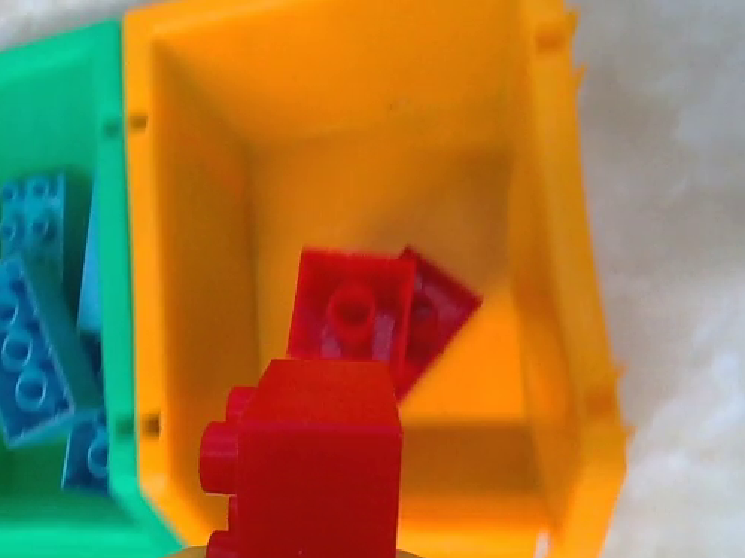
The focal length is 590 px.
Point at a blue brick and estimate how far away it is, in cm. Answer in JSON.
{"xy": [32, 354], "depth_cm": 21.2}
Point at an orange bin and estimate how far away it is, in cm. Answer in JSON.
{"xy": [379, 124], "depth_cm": 22.3}
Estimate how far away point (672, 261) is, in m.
0.20
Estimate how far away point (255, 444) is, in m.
0.06
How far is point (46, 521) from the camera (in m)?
0.21
